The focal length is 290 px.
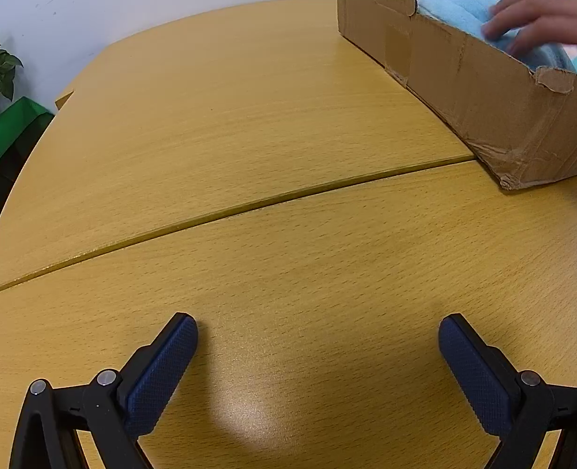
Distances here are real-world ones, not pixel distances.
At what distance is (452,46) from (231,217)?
0.17 meters

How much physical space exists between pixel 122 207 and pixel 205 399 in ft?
0.41

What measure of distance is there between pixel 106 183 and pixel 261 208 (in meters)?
0.13

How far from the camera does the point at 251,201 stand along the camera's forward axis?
15.4 cm

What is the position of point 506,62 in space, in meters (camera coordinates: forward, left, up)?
(0.097, -0.110, 0.090)

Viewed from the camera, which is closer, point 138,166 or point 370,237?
point 370,237

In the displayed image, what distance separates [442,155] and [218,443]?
0.20 m

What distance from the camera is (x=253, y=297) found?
0.398 feet

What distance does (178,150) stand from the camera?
7.47 inches

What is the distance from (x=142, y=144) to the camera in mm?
202

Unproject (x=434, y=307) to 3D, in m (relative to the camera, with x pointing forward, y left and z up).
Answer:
(0.109, -0.062, -0.032)

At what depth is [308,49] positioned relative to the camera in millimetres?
298

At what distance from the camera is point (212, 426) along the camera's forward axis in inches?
3.54

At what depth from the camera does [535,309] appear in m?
0.10

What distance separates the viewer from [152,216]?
15.5cm

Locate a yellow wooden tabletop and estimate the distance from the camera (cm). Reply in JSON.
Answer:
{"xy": [238, 133], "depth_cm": 19.3}

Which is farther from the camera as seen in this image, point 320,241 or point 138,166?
point 138,166

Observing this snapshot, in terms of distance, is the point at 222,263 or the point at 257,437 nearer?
the point at 257,437
